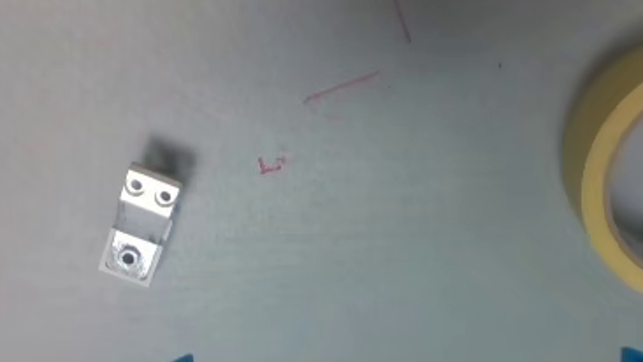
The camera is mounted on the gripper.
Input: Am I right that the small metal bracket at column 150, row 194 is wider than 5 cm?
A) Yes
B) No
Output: B
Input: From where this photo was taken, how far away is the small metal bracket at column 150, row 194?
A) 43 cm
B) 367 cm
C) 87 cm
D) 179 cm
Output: A
